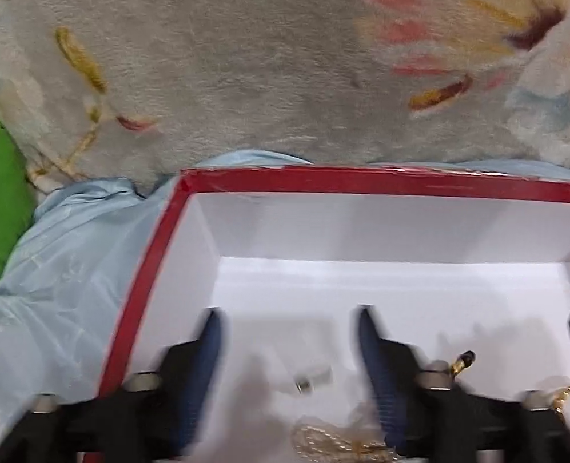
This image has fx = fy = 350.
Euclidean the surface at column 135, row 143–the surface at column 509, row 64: 33.3 cm
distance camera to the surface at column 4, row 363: 22.1 cm
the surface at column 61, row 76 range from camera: 23.7 cm
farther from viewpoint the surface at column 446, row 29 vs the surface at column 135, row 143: the surface at column 135, row 143
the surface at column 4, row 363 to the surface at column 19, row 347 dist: 2.5 cm
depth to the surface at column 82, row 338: 22.9 cm
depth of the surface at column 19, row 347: 23.1 cm
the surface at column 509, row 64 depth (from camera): 21.1 cm
